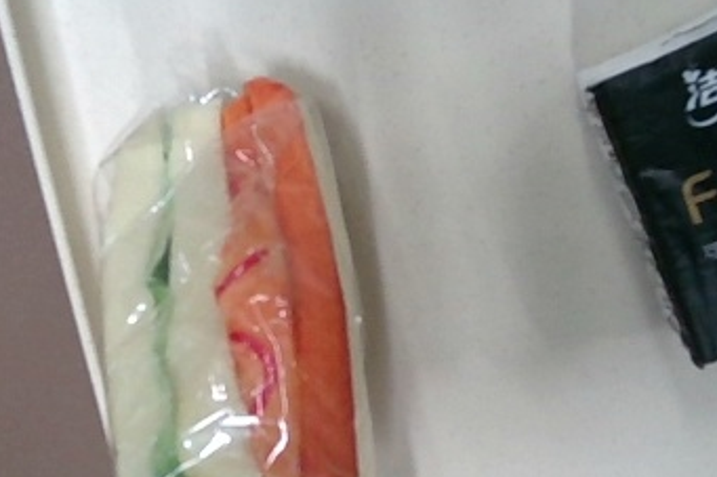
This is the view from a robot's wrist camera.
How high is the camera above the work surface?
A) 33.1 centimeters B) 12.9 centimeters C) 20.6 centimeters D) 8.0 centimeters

C) 20.6 centimeters

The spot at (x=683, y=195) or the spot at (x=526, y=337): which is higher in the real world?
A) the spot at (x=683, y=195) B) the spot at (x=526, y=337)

A) the spot at (x=683, y=195)

